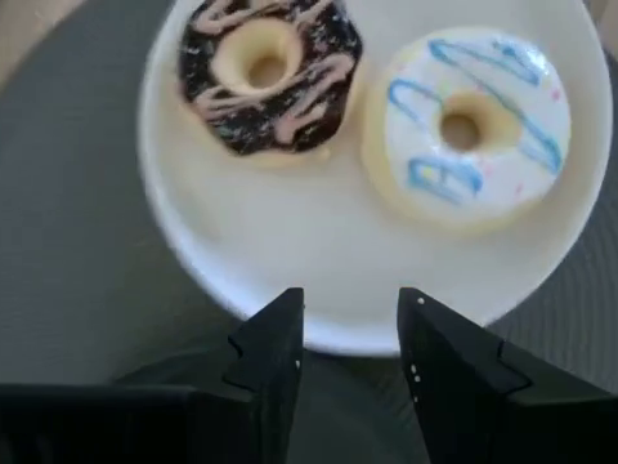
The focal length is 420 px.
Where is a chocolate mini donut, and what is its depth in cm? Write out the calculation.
Pixel: (280, 117)
Endpoints: (179, 78), (353, 78)
Size in the image = 353 - 179 = 174 px
Real size ~ 7.1 cm
Distance from the camera = focal length * real size / size in the image = 420 * 7.1 / 174 = 17.1 cm
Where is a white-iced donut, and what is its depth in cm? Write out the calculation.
Pixel: (471, 72)
Endpoints: (370, 93), (564, 160)
Size in the image = sqrt((564 - 370)**2 + (160 - 93)**2) = 205 px
Real size ~ 7.8 cm
Distance from the camera = focal length * real size / size in the image = 420 * 7.8 / 205 = 16.0 cm
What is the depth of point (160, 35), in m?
0.182
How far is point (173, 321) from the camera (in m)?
0.192
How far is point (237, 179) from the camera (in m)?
0.187
